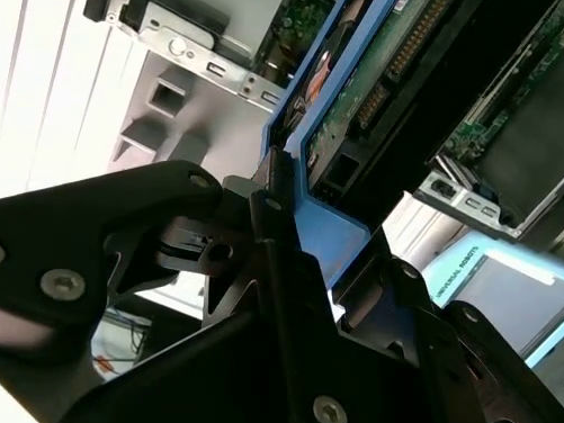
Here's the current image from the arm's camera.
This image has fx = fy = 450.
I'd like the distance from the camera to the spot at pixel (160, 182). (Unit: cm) I'd estimate 10.1 cm.
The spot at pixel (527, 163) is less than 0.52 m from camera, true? Yes.
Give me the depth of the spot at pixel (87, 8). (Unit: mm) Somewhere near 266 mm.
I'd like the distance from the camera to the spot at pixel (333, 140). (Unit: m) Somewhere near 0.138 m.
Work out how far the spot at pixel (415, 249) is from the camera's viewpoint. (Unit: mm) Approximately 545 mm.
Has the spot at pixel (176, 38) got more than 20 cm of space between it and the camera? Yes.
